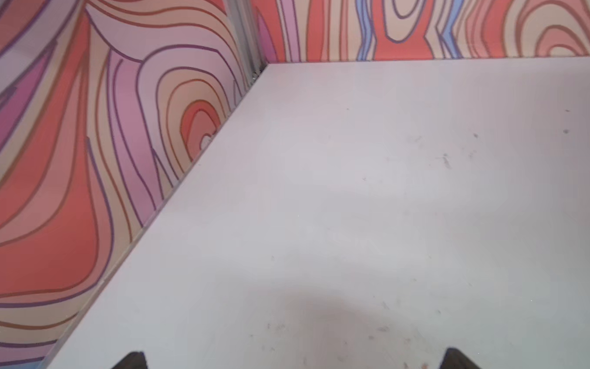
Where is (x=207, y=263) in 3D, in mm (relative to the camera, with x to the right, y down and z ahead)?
(-88, 75, 288)

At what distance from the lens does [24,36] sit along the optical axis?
27.3 centimetres

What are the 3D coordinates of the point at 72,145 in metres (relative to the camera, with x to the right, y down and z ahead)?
(-0.244, -0.040, 0.317)

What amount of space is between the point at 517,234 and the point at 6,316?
479mm

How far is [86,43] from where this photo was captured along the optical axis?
323 millimetres

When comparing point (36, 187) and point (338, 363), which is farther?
point (36, 187)

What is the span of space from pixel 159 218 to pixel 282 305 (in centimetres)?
19.1

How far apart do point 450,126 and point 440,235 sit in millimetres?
152

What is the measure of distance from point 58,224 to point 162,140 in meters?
0.167

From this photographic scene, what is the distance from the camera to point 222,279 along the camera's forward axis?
0.273 meters

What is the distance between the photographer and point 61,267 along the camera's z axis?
31.6 centimetres

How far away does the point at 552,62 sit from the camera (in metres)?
0.398

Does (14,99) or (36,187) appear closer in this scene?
(14,99)

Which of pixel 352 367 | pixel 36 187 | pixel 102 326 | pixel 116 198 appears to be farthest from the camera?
pixel 116 198

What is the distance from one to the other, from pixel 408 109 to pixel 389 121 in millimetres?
34

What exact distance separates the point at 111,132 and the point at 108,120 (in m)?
0.013

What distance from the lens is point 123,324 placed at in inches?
10.24

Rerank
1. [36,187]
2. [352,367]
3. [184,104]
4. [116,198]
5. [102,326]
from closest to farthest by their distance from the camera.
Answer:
[352,367], [102,326], [36,187], [116,198], [184,104]

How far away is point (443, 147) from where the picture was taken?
0.334 m

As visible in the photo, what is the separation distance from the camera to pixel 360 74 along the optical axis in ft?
1.553

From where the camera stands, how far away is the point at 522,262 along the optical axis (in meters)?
0.228

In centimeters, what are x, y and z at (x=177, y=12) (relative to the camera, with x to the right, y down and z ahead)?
(-16.9, -22.8, 43.0)

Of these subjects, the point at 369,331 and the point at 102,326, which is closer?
the point at 369,331
